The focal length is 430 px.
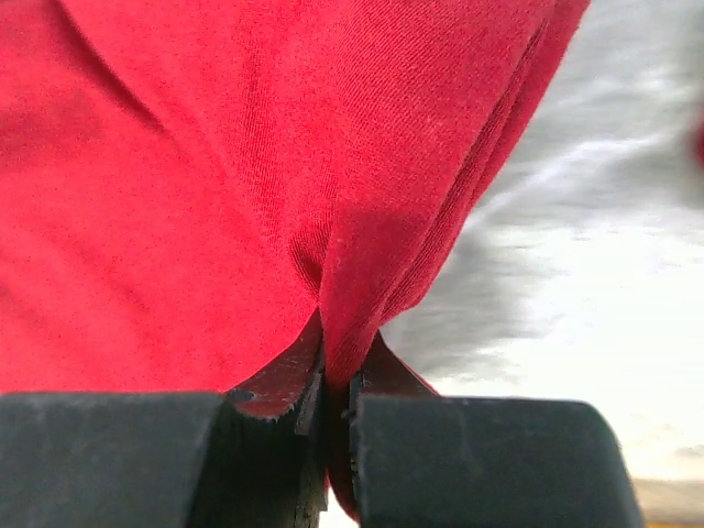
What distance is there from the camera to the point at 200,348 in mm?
204

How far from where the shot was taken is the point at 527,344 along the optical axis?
0.219 m

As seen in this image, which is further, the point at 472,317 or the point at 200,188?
the point at 472,317

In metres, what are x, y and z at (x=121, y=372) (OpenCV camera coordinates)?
(-0.120, 0.056, 0.216)

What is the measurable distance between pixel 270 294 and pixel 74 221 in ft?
0.320

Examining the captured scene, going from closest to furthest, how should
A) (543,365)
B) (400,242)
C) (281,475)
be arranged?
(281,475), (400,242), (543,365)

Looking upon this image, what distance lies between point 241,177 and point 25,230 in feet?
0.390

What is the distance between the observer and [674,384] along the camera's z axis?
22.4 centimetres

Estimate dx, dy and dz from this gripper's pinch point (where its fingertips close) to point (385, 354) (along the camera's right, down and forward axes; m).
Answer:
(0.011, 0.003, -0.050)

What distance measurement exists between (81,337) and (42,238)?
0.168 ft

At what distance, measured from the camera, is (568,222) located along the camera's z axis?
19.2 centimetres

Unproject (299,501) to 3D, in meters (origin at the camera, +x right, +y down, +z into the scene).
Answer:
(-0.010, 0.038, 0.067)

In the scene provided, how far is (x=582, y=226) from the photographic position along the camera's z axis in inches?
7.56

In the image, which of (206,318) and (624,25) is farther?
(206,318)

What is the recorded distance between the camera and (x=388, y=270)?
116mm

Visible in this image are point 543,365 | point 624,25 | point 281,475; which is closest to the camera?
point 281,475

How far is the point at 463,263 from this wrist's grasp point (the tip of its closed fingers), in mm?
78

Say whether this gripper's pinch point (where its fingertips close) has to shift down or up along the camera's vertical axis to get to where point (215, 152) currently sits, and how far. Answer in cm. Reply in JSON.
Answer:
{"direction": "up", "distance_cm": 6.2}

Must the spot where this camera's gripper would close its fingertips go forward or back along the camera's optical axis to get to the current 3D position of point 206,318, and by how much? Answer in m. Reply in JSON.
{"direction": "forward", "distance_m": 0.050}

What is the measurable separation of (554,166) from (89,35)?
193 mm

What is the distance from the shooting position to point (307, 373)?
88 millimetres

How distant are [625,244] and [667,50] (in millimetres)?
79

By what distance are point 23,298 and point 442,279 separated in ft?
0.671

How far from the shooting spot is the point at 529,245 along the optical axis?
0.197 m

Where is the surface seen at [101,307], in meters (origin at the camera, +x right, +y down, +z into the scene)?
(-0.125, 0.022, 0.206)

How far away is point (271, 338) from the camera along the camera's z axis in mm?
192
